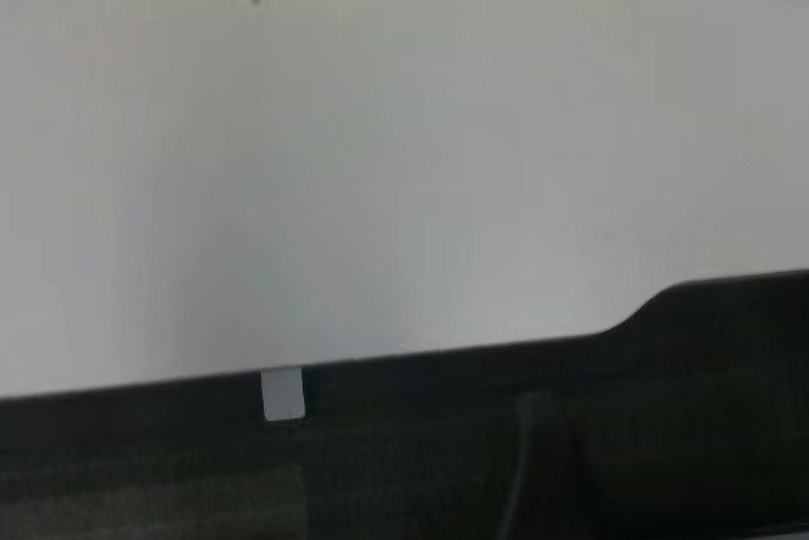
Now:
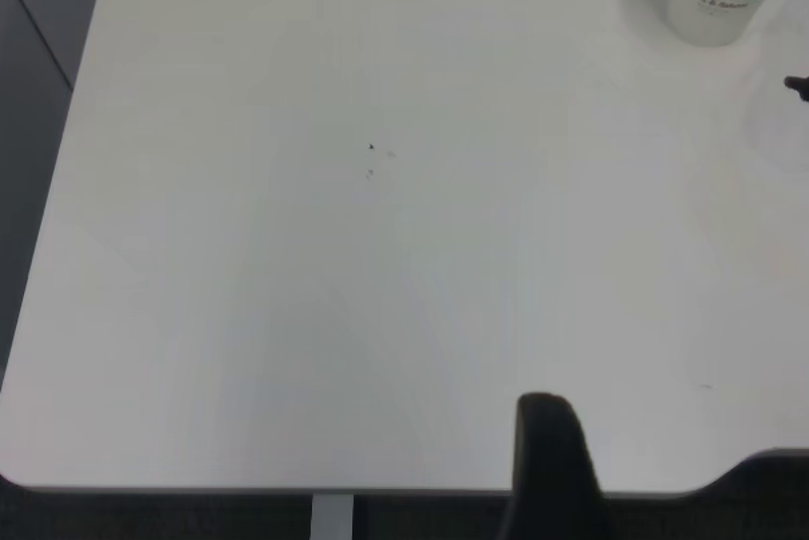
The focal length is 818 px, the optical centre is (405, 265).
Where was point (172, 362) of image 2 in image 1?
[76, 264]
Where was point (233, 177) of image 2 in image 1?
[106, 51]
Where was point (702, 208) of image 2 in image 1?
[607, 41]
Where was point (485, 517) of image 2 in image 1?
hidden
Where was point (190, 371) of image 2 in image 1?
[98, 272]
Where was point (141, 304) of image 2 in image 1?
[31, 206]
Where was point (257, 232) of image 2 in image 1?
[143, 113]
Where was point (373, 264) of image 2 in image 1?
[273, 138]
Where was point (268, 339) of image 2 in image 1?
[174, 230]
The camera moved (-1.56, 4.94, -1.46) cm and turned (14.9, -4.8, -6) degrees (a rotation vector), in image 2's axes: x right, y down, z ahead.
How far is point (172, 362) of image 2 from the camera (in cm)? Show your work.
Same point in image 1: (76, 264)
Lens distortion: small
Corrected for the turn = (76, 264) rotated by (-14.9, 4.8, 6) degrees = (136, 447)
Shift in y = 447 - 362 = 85 px
Pixels from centre = 447 - 265 = 182 px
Depth = (focal length * move down - pixels from centre * move ahead) / shift = (818 * 4.94 - 182 * (-1.46)) / 85 = (4040.92 - (-265.72)) / 85 = 4306.64 / 85 = 50.7 cm
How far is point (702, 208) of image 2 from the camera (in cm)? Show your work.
Same point in image 1: (607, 41)
Lens distortion: small
Corrected for the turn = (607, 41) rotated by (-14.9, 4.8, 6) degrees = (685, 282)
Shift in y = 282 - 208 = 74 px
Pixels from centre = 282 - 265 = 17 px
Depth = (focal length * move down - pixels from centre * move ahead) / shift = (818 * 4.94 - 17 * (-1.46)) / 74 = (4040.92 - (-24.82)) / 74 = 4065.74 / 74 = 54.9 cm
